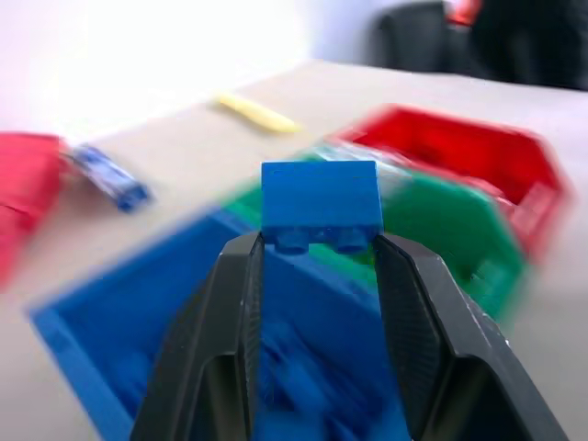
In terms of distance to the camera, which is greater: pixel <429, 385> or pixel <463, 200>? Pixel <463, 200>.
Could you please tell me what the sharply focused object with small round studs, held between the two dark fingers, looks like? A blue toy brick
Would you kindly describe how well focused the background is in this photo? The background is strongly blurred.
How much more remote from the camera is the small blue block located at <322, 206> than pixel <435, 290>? 3.1 cm.
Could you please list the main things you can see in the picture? Gripper fingers, blue brick, blue, green and red bins, table, blurry yellow object, red item, blue-and-white item
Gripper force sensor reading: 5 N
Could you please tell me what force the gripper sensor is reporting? The gripper force sensor is reporting 5 N.
